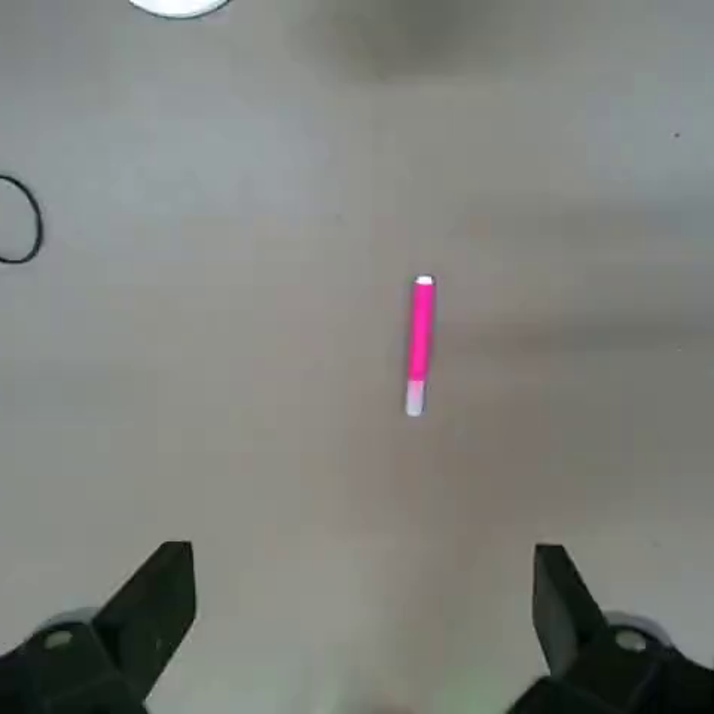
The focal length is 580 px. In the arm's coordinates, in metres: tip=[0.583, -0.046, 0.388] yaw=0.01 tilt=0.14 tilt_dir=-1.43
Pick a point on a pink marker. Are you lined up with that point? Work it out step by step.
Pink marker: at (423, 290)
Where the gripper would land: (388, 307)
Offset right in the image ~ 0.031 m
Offset up in the image ~ 0.016 m
Image right, in the arm's axes = (cos(yaw), sin(yaw)) = (cos(0.01), sin(0.01)) = (1.000, 0.010)
Image up, in the arm's axes = (-sin(yaw), cos(yaw)) = (-0.010, 1.000)
Move = offset right * image right + offset up * image up = 0.031 * (1.000, 0.010) + 0.016 * (-0.010, 1.000) = (0.031, 0.016) m
New position = tip + move = (0.583, -0.046) + (0.031, 0.016) = (0.614, -0.030) m
Length of the move = sqrt(0.031**2 + 0.016**2) = 0.035 m
Lined up (within 0.02 m)? 0.035 >= 0.02, so no
